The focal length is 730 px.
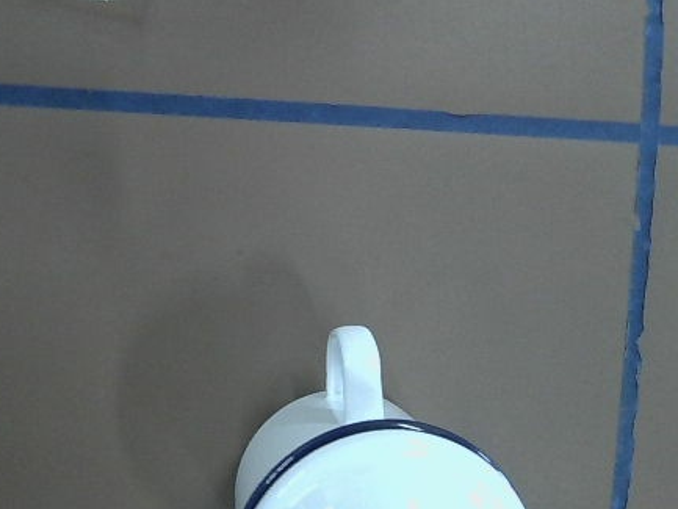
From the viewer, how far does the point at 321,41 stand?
349mm

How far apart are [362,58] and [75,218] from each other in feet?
0.51

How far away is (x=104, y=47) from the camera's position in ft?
1.09

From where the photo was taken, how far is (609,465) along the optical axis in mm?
374

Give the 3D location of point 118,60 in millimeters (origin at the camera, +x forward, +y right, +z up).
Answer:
(333, -102, 89)

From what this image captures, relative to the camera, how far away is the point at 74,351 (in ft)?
1.08

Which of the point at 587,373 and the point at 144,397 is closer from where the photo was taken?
the point at 144,397

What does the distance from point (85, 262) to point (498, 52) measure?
22.1 centimetres

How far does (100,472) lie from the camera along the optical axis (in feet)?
1.08

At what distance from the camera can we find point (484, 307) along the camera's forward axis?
1.190ft

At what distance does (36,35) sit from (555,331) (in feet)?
0.93

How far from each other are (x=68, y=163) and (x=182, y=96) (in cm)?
6.1

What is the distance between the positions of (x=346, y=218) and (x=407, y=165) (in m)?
0.04

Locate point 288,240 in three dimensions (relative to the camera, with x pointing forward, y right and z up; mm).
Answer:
(346, -24, 7)

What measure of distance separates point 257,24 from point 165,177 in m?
0.08

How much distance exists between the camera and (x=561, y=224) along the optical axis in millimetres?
370

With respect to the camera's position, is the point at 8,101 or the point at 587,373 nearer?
the point at 8,101

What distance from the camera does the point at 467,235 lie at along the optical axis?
36.1 centimetres

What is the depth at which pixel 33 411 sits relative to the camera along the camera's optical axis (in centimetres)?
32.5

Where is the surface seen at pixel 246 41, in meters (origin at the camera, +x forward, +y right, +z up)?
(0.343, -0.043, 0.099)
